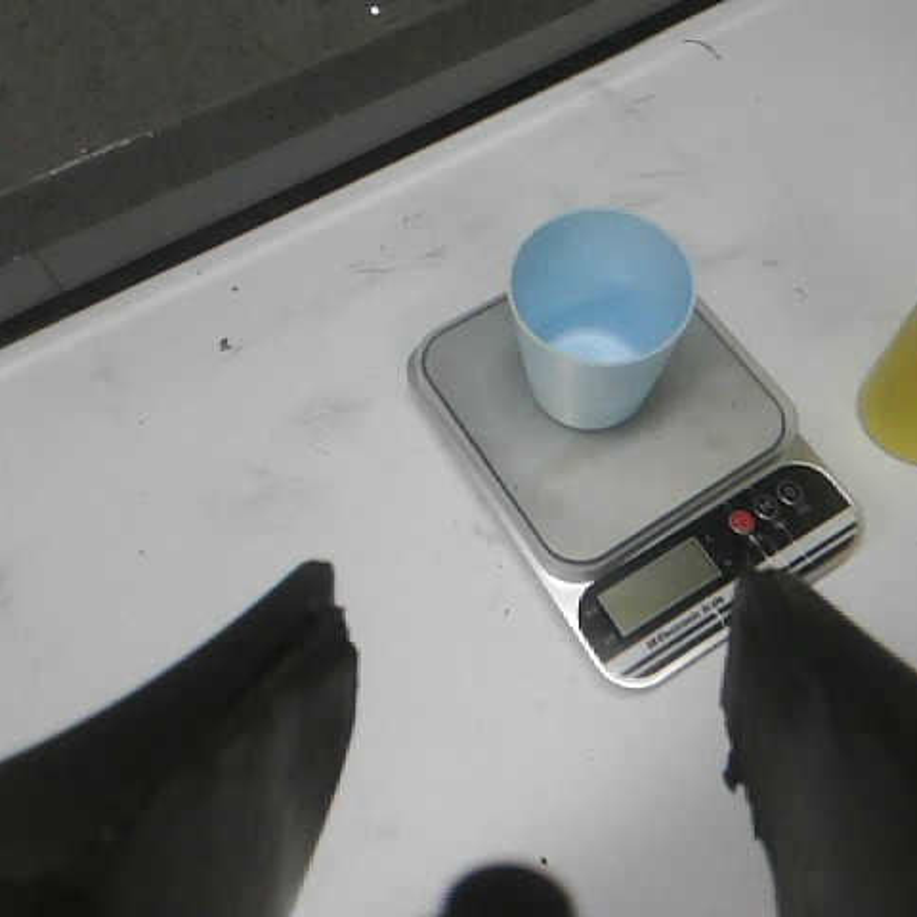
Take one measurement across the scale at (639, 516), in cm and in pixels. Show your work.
Physical size ≈ 14.4 cm
Edges: (509, 530), (760, 369)
Size in pixels = √((760 - 509)² + (530 - 369)²) = 298 px
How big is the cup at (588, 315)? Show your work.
Physical size ≈ 9.2 cm
Edges: (543, 406), (637, 217)
Size in pixels = √((637 - 543)² + (406 - 217)²) = 211 px
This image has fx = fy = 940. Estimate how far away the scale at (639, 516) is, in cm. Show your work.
Depth = focal length × physical size / size in pixels = 940 × 14.4 / 298 = 45.4 cm
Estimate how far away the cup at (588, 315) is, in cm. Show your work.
Depth = focal length × physical size / size in pixels = 940 × 9.2 / 211 = 41.0 cm
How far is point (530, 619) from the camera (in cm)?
43.0
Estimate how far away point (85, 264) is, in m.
0.482
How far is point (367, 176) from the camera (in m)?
0.541
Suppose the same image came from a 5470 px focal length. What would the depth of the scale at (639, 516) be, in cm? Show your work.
Depth = focal length × physical size / size in pixels = 5470 × 14.4 / 298 = 264.3 cm
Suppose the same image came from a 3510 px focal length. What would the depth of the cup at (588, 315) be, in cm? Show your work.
Depth = focal length × physical size / size in pixels = 3510 × 9.2 / 211 = 153.0 cm
